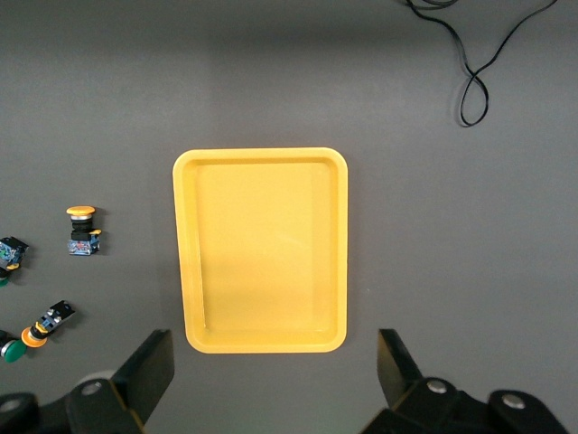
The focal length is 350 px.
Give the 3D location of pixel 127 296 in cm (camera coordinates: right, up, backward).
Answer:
(-28.3, -13.4, -60.0)

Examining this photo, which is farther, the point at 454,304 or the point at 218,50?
the point at 454,304

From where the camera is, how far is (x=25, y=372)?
631mm

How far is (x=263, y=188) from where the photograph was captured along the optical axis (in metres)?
0.56

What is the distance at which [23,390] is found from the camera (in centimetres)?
63.7

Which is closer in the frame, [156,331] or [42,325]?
[156,331]

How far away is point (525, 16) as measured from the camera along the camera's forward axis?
510mm

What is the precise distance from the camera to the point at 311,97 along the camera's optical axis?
0.54 metres

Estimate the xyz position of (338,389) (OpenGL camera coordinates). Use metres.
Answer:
(0.084, -0.306, -0.624)

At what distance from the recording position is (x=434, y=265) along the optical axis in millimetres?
580

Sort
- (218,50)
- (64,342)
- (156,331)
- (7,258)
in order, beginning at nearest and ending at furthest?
(156,331)
(218,50)
(7,258)
(64,342)

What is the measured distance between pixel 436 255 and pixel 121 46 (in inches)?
23.51

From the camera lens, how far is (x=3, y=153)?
56.1 centimetres

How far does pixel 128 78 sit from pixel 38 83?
0.14m

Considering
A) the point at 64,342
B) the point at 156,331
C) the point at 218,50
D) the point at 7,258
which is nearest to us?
the point at 156,331

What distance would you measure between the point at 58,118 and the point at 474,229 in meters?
0.69

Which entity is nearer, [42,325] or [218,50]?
[218,50]

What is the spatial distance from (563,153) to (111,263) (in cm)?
75.6

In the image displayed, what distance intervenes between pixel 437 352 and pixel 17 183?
30.14 inches

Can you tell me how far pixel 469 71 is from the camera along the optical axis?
52.5cm

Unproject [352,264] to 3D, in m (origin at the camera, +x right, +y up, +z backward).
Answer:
(0.102, -0.077, -0.581)

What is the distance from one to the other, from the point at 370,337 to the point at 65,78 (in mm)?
651

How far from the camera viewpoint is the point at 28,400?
9.9 centimetres
